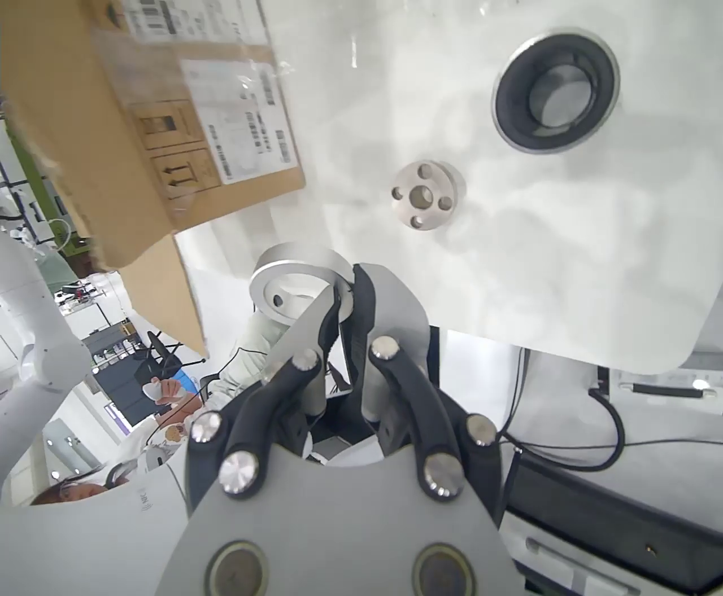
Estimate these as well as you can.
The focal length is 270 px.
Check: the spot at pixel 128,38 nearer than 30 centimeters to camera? Yep.
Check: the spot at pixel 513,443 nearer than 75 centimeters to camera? Nope.
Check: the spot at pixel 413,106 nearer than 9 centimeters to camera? Nope.
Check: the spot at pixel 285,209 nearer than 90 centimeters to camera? Yep.
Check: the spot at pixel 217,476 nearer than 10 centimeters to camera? Yep.
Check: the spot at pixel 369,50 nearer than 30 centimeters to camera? Yep.
